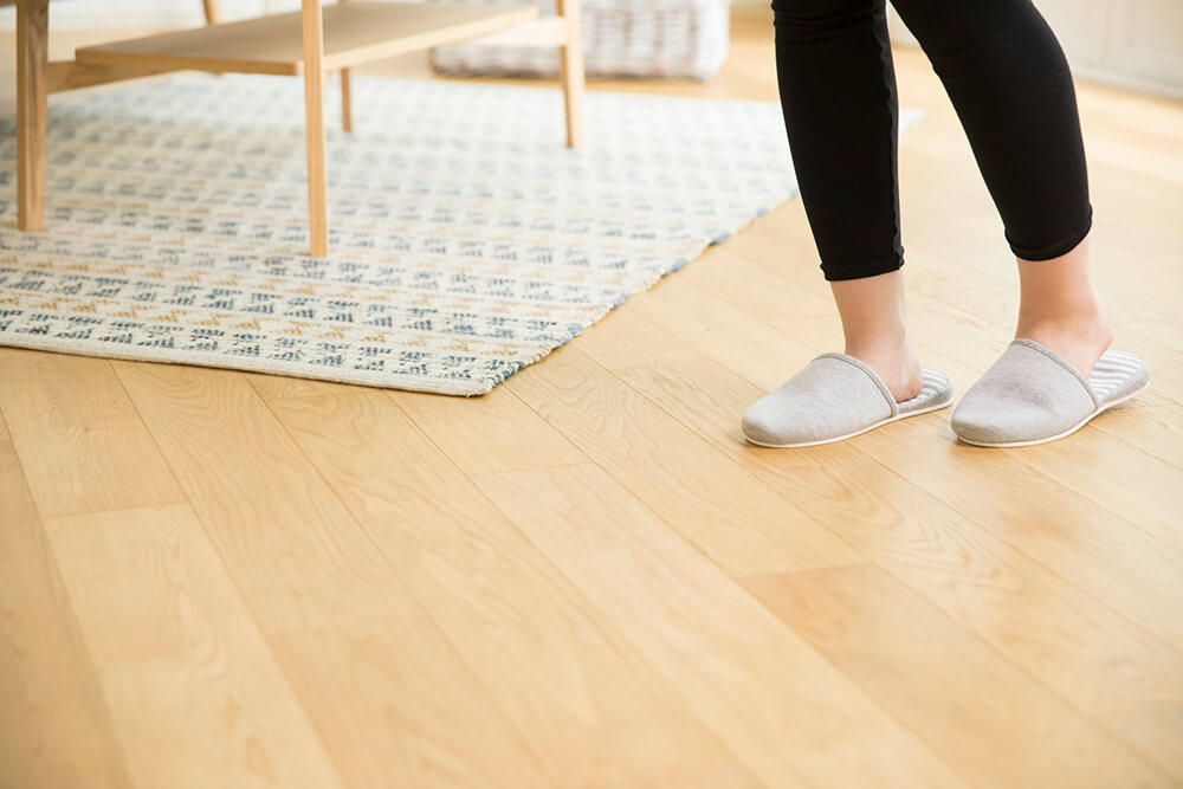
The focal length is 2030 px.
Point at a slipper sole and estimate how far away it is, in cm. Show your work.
Location: (849, 434)
Opposite edges: (748, 441), (951, 403)
Span in pixels = √((951 - 748)² + (441 - 403)²) = 207 px
Physical span ≈ 22.4 cm
Distance = focal length × physical span / span in pixels = 2030 × 22.4 / 207 = 219.7 cm
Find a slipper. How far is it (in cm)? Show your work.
Location: (835, 403)
Opposite edges: (743, 420), (951, 385)
Span in pixels = √((951 - 743)² + (420 - 385)²) = 211 px
Physical span ≈ 23.1 cm
Distance = focal length × physical span / span in pixels = 2030 × 23.1 / 211 = 222.2 cm
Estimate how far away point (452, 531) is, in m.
1.996
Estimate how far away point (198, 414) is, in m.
2.284
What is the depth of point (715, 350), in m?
2.537
